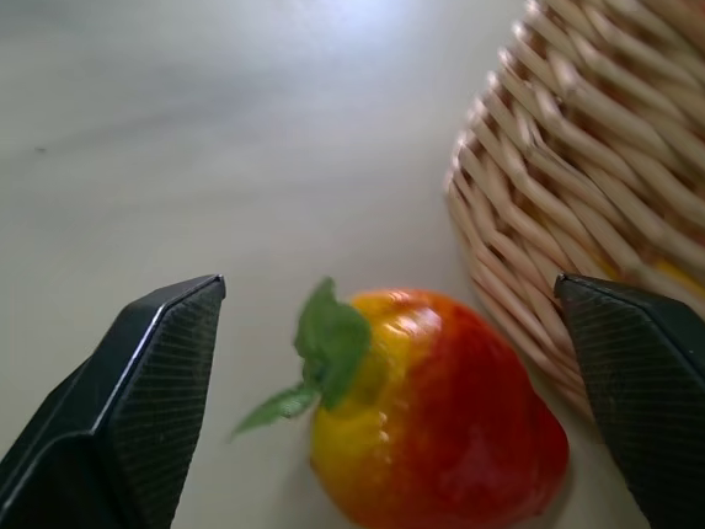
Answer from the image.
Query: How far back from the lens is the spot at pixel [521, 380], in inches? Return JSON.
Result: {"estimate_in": 4.7}
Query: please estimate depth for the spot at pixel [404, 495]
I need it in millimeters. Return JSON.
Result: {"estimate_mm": 102}
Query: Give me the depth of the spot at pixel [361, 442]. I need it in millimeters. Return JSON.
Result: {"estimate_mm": 105}
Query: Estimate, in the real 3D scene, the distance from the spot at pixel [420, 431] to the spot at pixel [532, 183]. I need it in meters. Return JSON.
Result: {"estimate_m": 0.074}
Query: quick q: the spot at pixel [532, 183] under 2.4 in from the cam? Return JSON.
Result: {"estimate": false}
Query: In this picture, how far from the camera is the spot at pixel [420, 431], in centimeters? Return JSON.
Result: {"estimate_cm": 10.3}
